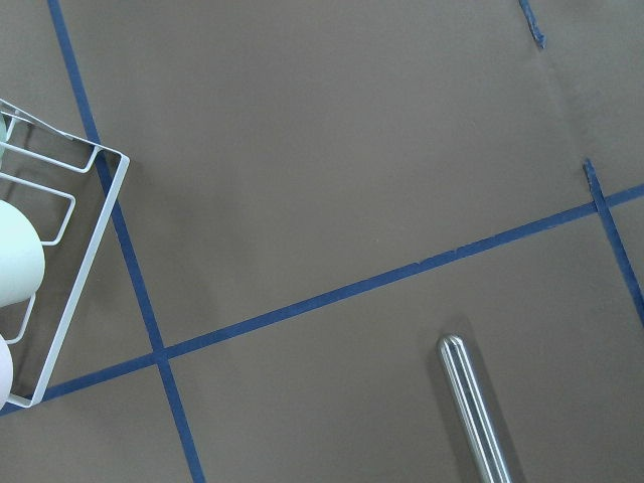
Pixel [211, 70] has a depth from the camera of 416 millimeters.
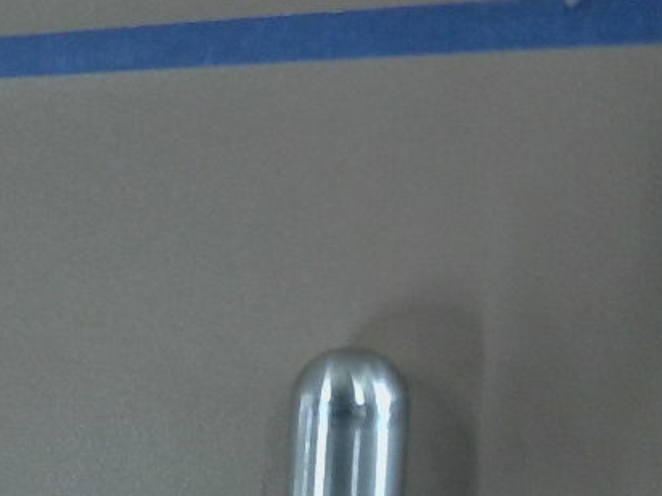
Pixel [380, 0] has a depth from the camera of 156 millimeters.
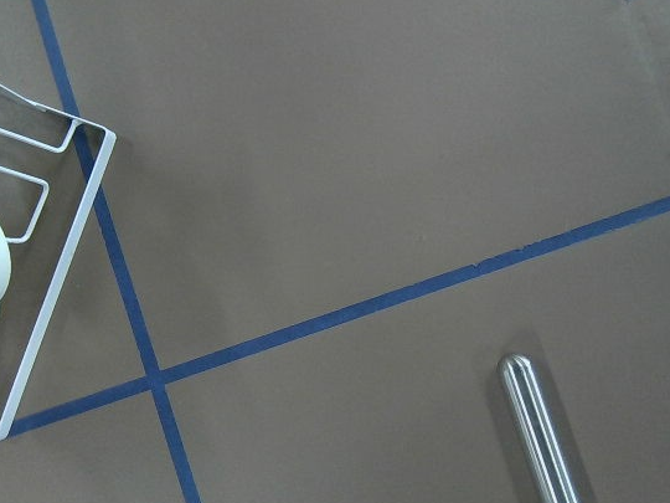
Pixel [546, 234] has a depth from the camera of 395 millimeters.
